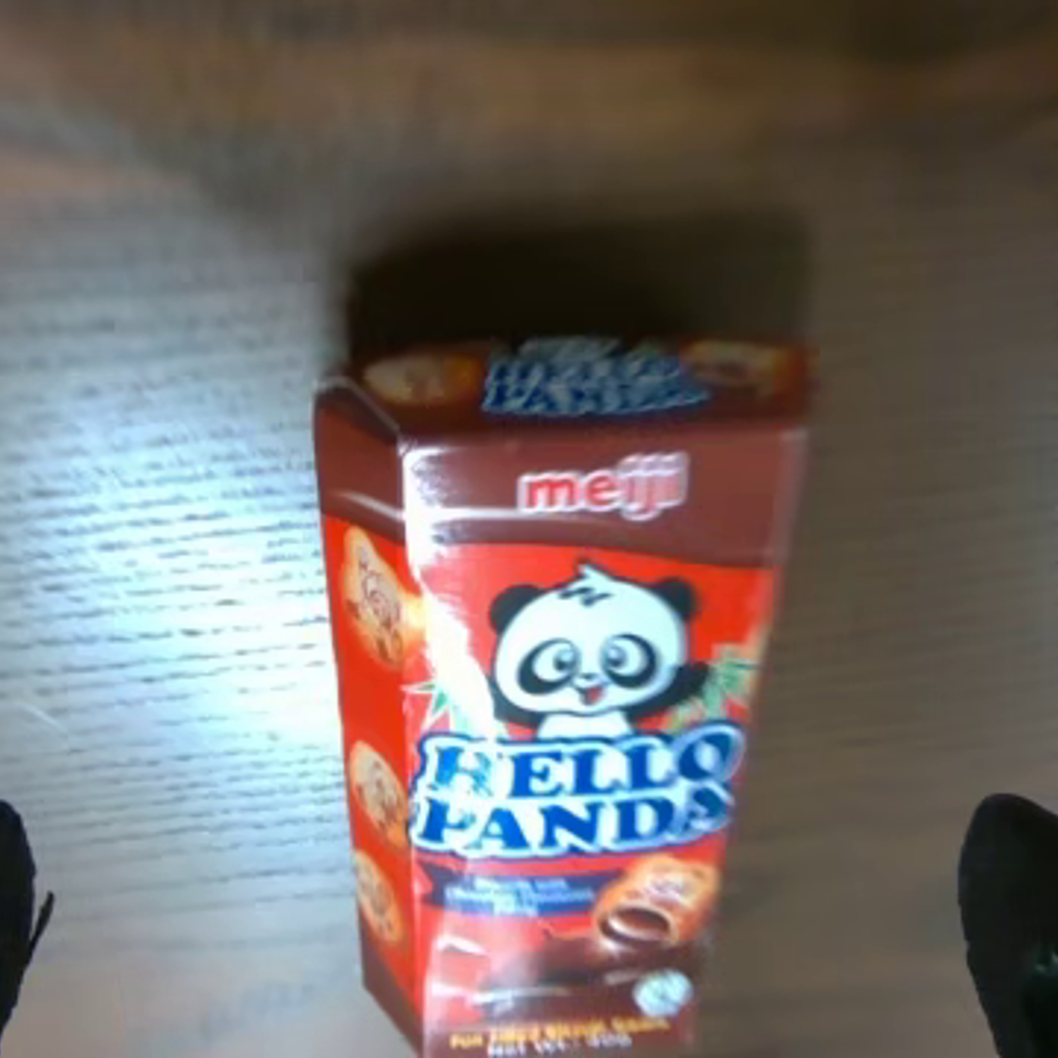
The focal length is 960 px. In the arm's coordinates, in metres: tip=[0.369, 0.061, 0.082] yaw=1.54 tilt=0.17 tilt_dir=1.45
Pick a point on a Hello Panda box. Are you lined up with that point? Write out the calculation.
Hello Panda box: at (559, 471)
Going straight down, the gripper lands at: (425, 613)
Error right in the picture ≈ 0.018 m
Error up in the picture ≈ 0.022 m
Picture right, in the arm's axes = (cos(yaw), sin(yaw)) = (cos(1.54), sin(1.54)) = (0.031, 1.000)
Picture up, in the arm's axes = (-sin(yaw), cos(yaw)) = (-1.000, 0.031)
Move = error right · picture right + error up · picture up = 0.018 · (0.031, 1.000) + 0.022 · (-1.000, 0.031) = (-0.021, 0.019) m
New position = tip + move = (0.369, 0.061) + (-0.021, 0.019) = (0.348, 0.080) m
Distance to move = √((-0.021)² + 0.019²) = 0.028 m
Lined up (within 0.02 m)? 0.028 ≥ 0.02, so no
